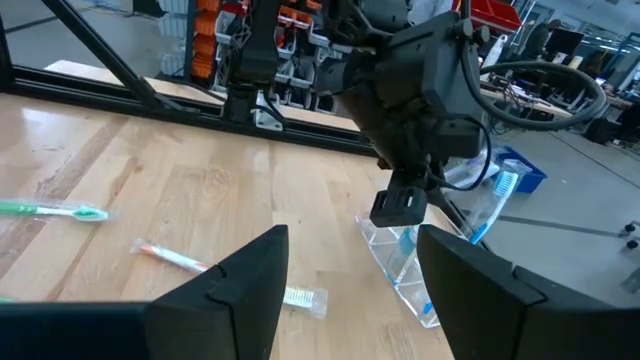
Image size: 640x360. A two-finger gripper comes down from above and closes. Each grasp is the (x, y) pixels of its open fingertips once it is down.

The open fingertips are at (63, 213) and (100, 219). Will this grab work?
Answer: No

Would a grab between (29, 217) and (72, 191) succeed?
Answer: No

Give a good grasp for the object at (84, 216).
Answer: [[69, 236], [106, 204]]

